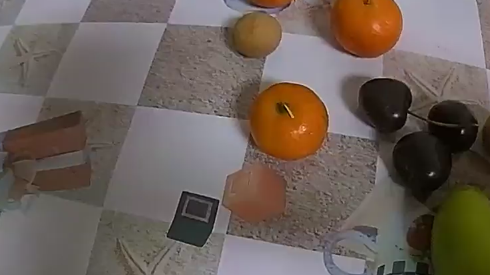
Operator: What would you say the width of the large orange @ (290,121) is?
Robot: 3.6 centimeters.
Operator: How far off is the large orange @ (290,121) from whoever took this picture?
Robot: 17.8 centimeters.
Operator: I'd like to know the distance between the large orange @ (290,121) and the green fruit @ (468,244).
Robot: 9.4 centimeters.
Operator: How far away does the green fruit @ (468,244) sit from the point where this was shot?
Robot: 14.3 centimeters.
